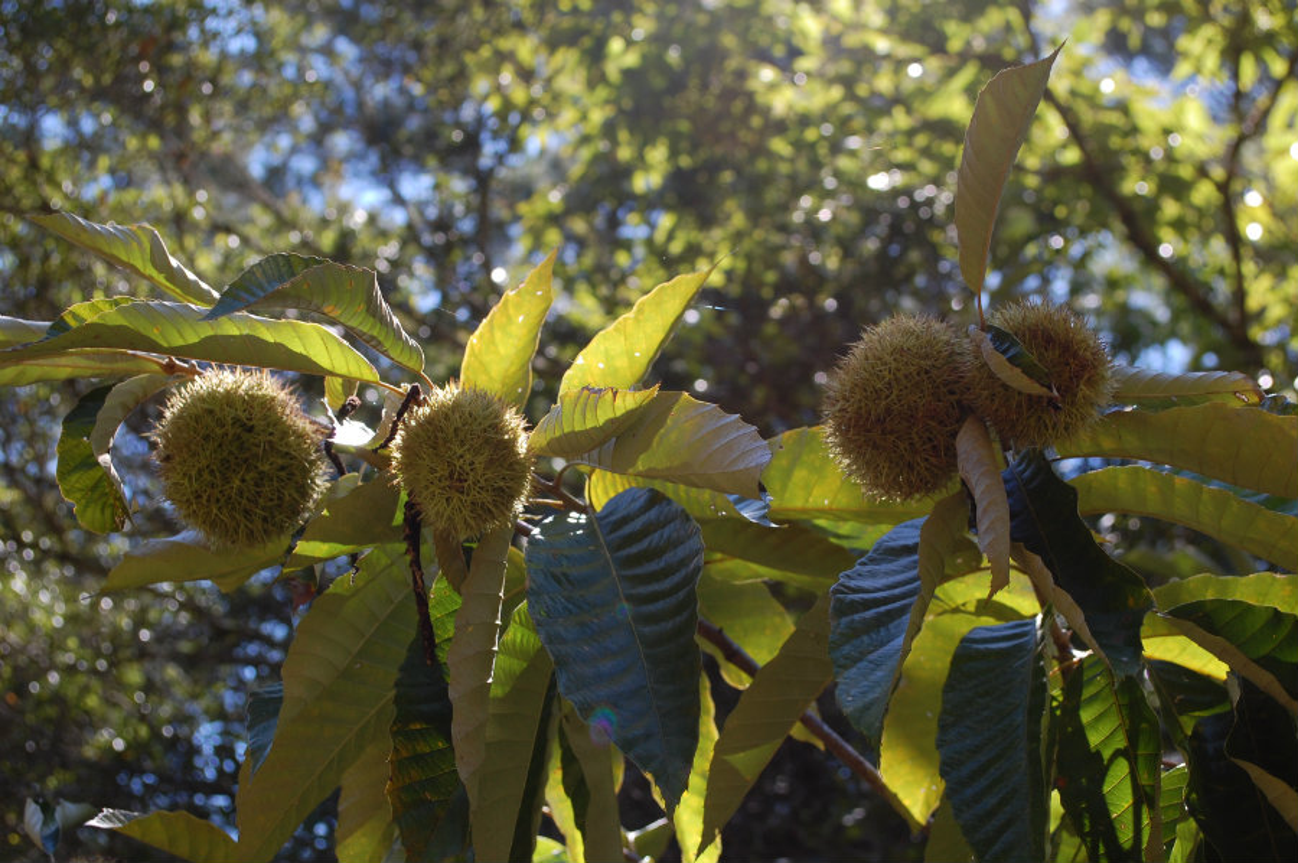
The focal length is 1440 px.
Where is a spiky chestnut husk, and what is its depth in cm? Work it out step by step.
Pixel: (897, 407)
Endpoints: (883, 497), (912, 316)
Span in the image = sqrt((912 - 883)^2 + (497 - 316)^2) = 183 px
Actual span: about 6.9 cm
Distance = focal length * actual span / span in the image = 1440 * 6.9 / 183 = 54.3 cm
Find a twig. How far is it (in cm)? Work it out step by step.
Pixel: (420, 583)
Endpoints: (407, 501), (431, 667)
Span in the image = sqrt((431 - 407)^2 + (667 - 501)^2) = 168 px
Actual span: about 6.3 cm
Distance = focal length * actual span / span in the image = 1440 * 6.3 / 168 = 54.0 cm
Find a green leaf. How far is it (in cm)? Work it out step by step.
Pixel: (625, 625)
Endpoints: (602, 510), (668, 807)
Span in the image = sqrt((668 - 602)^2 + (807 - 510)^2) = 304 px
Actual span: about 10.1 cm
Distance = focal length * actual span / span in the image = 1440 * 10.1 / 304 = 47.8 cm
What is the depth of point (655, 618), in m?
0.480
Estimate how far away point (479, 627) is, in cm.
50.5
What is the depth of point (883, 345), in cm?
55.2
